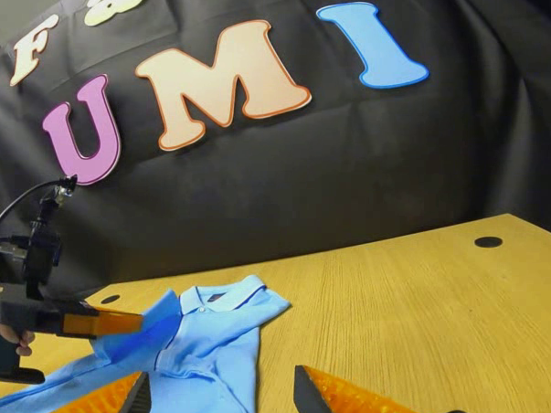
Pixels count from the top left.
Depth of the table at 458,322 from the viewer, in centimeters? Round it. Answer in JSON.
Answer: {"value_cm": 25}
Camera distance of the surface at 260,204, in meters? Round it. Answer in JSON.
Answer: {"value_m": 0.65}
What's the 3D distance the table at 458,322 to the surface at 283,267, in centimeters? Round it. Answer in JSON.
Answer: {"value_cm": 39}
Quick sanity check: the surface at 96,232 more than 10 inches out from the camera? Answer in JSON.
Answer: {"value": true}
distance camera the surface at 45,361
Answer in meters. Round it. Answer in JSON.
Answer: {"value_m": 0.30}
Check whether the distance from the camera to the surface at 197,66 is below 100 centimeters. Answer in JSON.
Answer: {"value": true}
